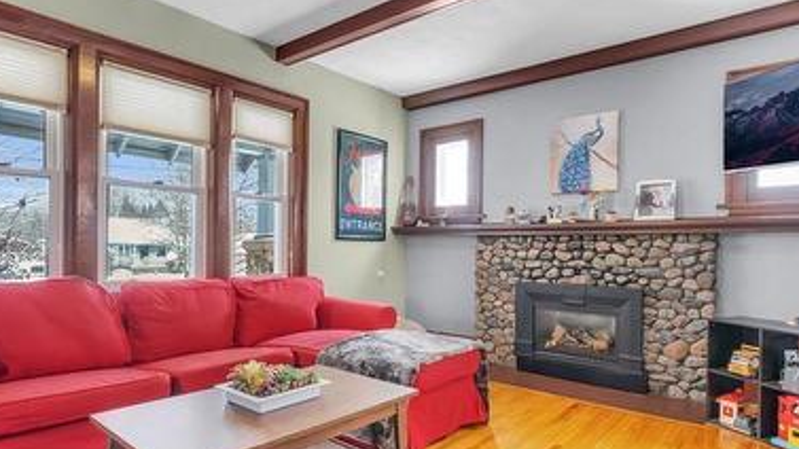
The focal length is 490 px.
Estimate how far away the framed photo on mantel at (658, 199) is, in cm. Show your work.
Edges: (633, 202), (677, 202)
Real size ≈ 31.4 cm
Apparent size = 677 − 633 = 44 px
Depth = focal length × real size ÷ apparent size = 490 × 31.4 ÷ 44 = 349.7 cm
